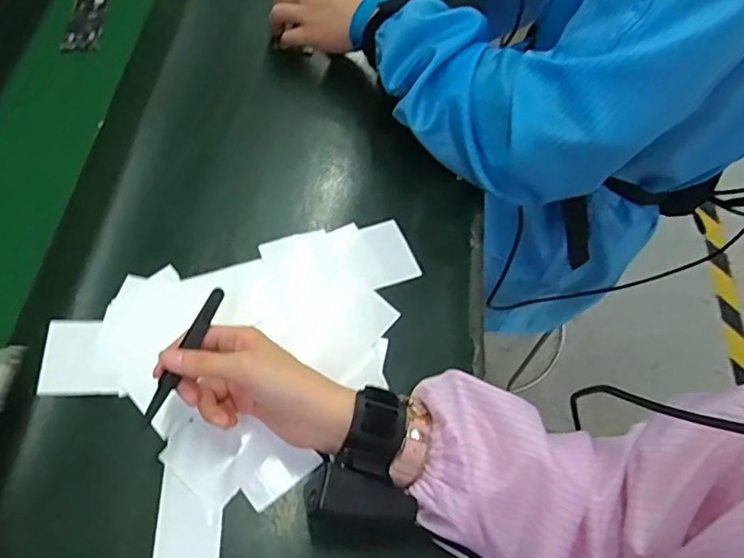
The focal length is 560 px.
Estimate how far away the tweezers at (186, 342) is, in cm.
39.1
